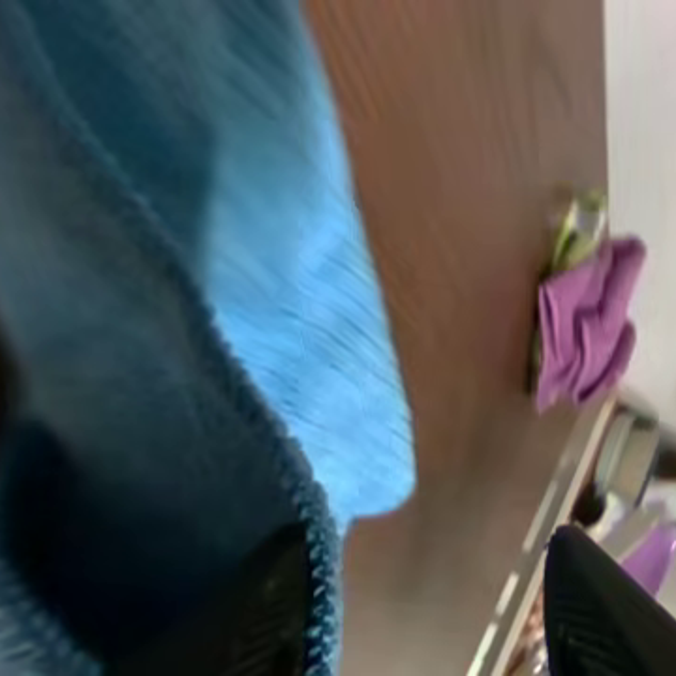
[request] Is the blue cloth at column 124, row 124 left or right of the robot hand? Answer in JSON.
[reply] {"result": "left"}
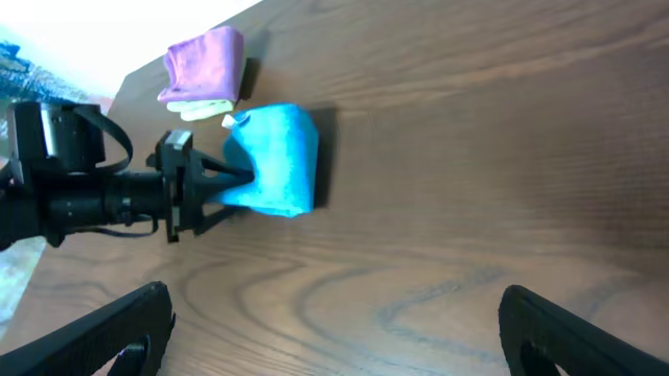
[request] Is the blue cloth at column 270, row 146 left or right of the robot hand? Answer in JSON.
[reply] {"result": "left"}
